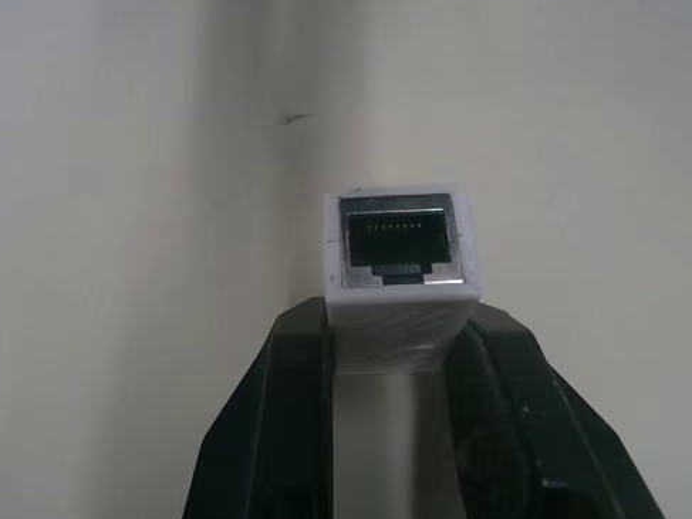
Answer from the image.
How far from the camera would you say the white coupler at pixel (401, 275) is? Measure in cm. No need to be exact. 8 centimetres
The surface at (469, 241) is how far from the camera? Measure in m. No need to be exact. 0.08 metres
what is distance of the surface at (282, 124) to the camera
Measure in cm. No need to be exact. 13 centimetres
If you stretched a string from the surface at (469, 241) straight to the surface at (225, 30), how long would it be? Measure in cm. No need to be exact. 11 centimetres
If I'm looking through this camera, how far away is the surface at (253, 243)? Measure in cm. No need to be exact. 12 centimetres
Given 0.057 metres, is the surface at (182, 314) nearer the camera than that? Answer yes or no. no
